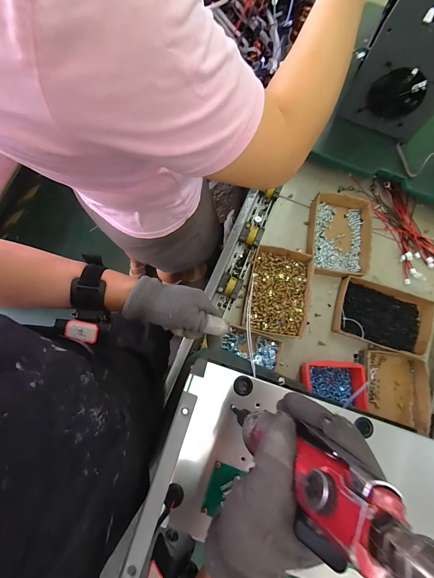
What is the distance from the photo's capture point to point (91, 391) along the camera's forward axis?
0.711ft

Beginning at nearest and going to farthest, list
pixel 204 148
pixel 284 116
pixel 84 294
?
pixel 204 148, pixel 284 116, pixel 84 294

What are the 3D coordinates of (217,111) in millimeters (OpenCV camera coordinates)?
(1, -146, 204)

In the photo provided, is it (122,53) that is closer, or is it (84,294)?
(122,53)

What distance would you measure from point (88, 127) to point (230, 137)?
0.115 m

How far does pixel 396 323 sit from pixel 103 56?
75.7 cm

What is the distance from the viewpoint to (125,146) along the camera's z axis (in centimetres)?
20.2

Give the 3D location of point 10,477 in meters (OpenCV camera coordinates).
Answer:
(-0.104, 0.096, 0.126)

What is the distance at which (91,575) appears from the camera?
196 millimetres

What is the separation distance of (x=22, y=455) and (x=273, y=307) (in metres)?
0.546

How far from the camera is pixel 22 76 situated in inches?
6.07

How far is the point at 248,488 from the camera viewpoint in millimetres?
156

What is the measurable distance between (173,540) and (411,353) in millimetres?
625

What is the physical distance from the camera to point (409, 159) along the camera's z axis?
0.715 meters

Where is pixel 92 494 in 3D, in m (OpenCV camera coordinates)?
(-0.099, 0.163, 0.196)

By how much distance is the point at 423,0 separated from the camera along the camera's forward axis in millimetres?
442

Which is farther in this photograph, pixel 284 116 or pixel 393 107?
pixel 393 107

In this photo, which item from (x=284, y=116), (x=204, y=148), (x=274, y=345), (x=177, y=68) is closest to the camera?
(x=177, y=68)

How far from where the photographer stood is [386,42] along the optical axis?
1.686 ft

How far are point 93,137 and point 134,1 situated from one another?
0.276 feet

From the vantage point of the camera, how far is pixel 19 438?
0.136 m

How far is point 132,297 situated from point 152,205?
19.6cm

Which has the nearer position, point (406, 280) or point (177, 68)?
point (177, 68)
